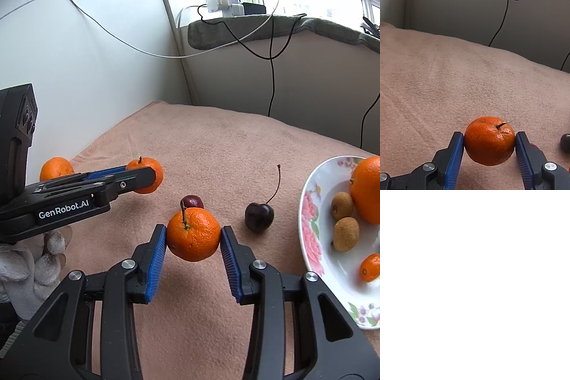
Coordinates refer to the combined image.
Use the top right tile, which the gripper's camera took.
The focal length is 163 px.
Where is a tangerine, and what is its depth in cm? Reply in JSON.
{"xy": [489, 140], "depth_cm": 10.8}
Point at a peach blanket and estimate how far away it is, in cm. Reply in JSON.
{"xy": [414, 88], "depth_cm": 18.4}
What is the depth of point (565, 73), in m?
0.336
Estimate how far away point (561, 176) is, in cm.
6.8
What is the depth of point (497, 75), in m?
0.246
